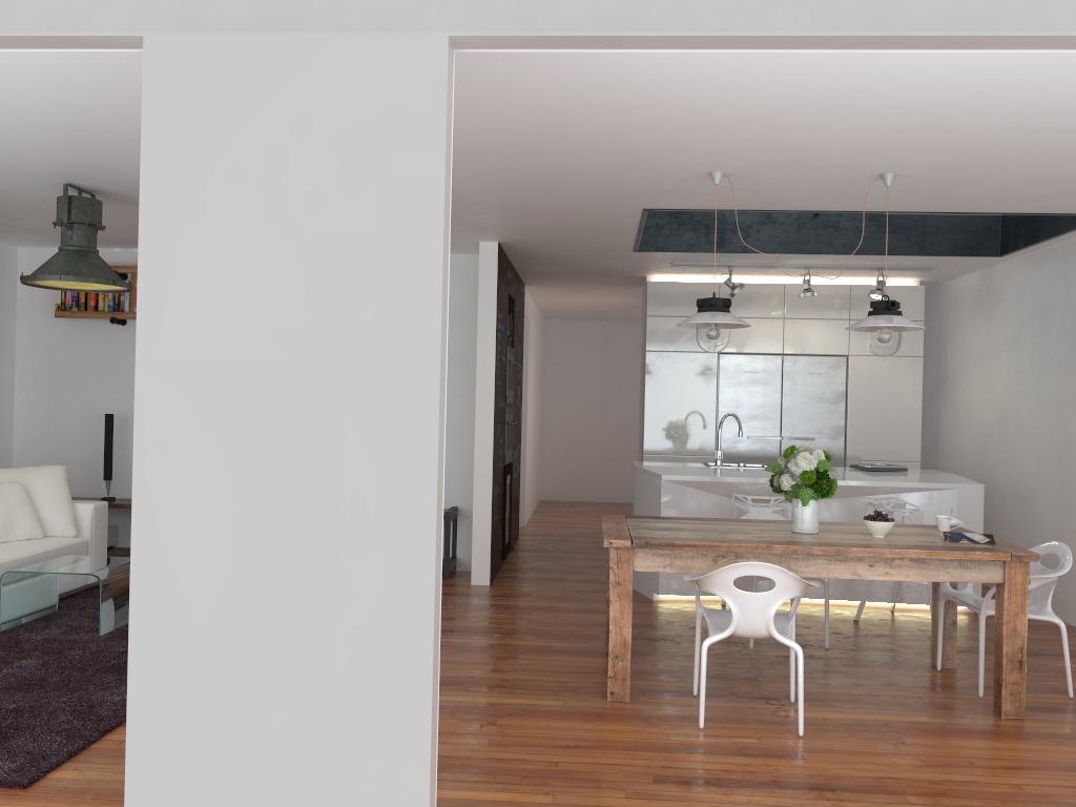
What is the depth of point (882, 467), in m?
6.882
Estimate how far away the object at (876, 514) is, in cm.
449.2
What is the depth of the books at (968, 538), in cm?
446.0
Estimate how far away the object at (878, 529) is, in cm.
449.2
